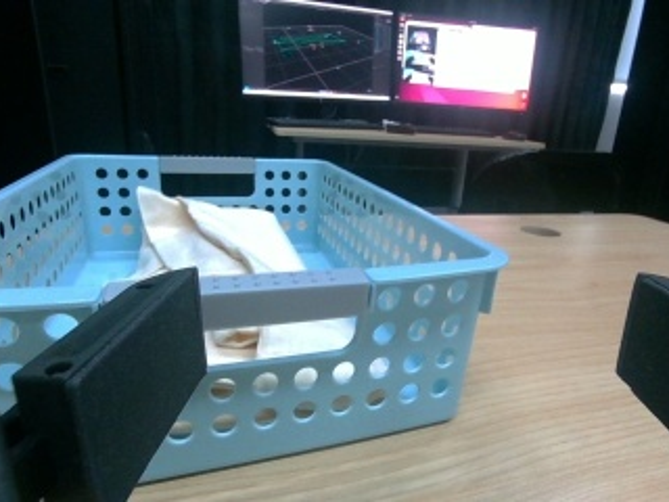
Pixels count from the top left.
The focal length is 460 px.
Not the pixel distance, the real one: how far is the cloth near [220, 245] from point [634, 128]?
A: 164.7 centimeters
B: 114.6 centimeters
A: 164.7 centimeters
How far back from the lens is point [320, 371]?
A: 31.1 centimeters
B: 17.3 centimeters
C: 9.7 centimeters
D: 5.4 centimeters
B: 17.3 centimeters
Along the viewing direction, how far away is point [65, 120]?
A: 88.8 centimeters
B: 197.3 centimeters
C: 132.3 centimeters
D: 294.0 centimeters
C: 132.3 centimeters
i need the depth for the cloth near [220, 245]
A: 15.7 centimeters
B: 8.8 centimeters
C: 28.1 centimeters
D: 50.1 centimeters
C: 28.1 centimeters
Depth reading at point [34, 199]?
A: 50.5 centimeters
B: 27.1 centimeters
B: 27.1 centimeters
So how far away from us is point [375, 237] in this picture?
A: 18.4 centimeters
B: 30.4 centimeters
B: 30.4 centimeters
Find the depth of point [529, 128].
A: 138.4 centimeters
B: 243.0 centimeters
B: 243.0 centimeters
